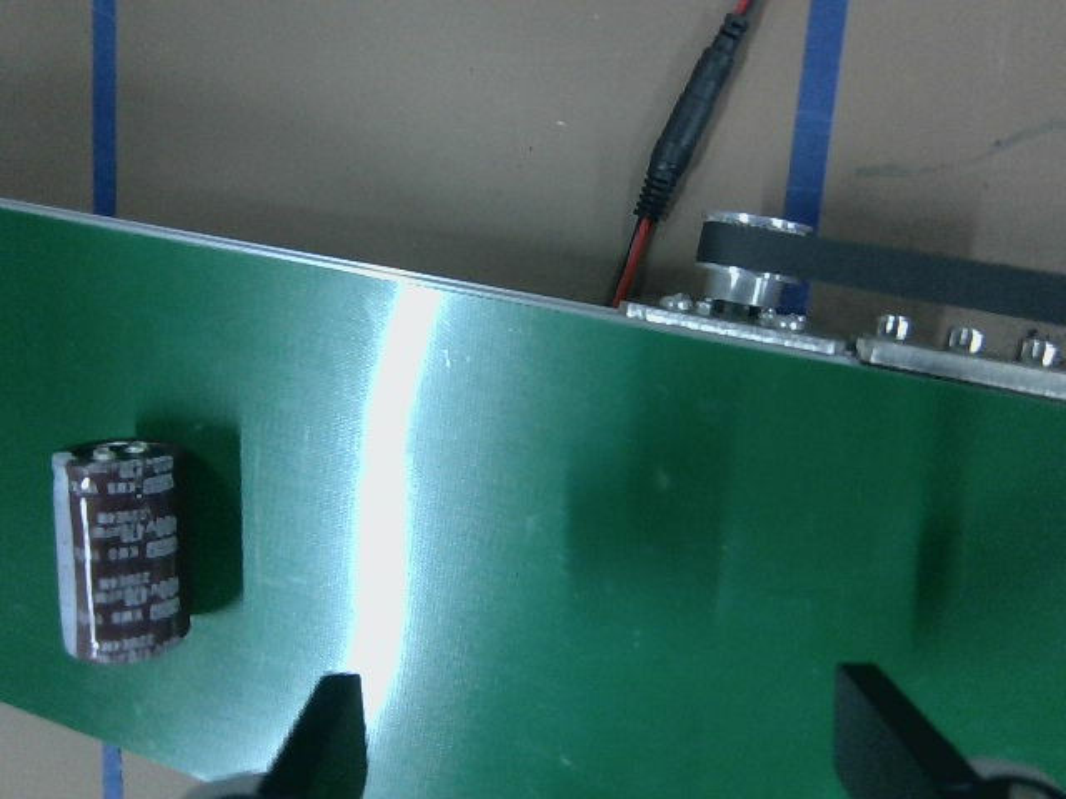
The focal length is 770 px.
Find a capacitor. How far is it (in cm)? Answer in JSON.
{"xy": [120, 525], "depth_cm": 19.1}
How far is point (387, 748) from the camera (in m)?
0.20
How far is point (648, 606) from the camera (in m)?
0.18
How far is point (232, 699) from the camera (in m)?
0.21
